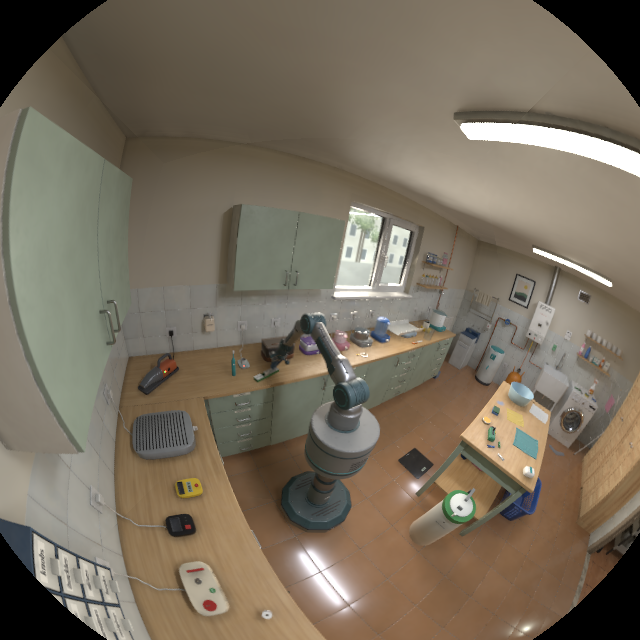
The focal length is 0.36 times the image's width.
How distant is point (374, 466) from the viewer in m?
1.85

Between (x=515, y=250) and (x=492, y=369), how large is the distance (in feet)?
7.06

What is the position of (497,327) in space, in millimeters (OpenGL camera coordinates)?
(3345, -141, -3471)

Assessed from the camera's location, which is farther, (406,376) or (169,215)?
(406,376)

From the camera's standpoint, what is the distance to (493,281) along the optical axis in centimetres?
346.8

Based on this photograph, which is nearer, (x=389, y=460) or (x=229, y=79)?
(x=229, y=79)

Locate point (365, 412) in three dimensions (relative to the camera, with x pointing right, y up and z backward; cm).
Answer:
(23.5, -47.7, -111.4)

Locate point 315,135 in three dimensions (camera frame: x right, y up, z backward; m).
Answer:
(-0.026, 1.058, -1.034)

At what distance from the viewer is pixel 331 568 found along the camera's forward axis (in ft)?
3.02

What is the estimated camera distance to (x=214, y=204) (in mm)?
1330

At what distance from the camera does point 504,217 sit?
1506mm

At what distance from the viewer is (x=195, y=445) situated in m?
0.92

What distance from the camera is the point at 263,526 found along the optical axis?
117.6cm

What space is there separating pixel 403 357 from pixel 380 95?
91.98 inches

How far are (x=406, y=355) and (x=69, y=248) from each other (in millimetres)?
2669

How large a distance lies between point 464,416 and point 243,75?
12.591 ft

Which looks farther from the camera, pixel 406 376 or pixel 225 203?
pixel 406 376

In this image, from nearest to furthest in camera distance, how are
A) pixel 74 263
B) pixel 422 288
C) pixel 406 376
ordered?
pixel 74 263 < pixel 406 376 < pixel 422 288

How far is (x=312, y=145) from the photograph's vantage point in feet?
3.97

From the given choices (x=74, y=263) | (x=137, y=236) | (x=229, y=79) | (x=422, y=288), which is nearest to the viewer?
(x=74, y=263)

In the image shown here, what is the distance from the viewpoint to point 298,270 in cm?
162.0

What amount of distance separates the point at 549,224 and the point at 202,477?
272.6 cm

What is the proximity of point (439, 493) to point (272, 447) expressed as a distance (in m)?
1.67
